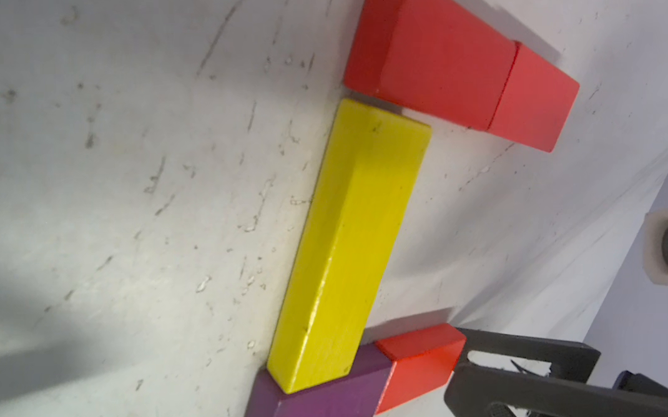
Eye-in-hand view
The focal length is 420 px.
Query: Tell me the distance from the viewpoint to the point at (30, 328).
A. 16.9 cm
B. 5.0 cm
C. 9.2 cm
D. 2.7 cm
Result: C.
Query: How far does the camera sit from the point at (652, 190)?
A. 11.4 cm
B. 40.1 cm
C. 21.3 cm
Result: B.
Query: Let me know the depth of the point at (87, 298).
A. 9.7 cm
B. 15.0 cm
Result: A.
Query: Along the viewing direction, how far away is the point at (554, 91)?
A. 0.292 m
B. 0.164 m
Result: B.
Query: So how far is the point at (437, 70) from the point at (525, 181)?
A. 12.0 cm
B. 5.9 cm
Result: A.
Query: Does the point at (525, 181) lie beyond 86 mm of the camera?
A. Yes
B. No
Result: A.
